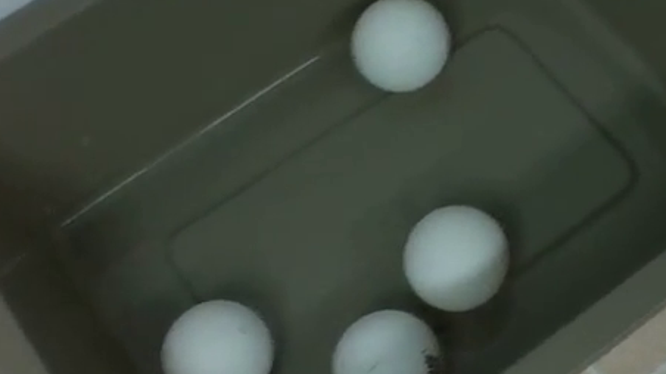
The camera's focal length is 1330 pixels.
- How much jaw opening does the ball at pixel [401, 36] require?
A: 4cm
B: 2cm
C: 1cm
D: 8cm
- A
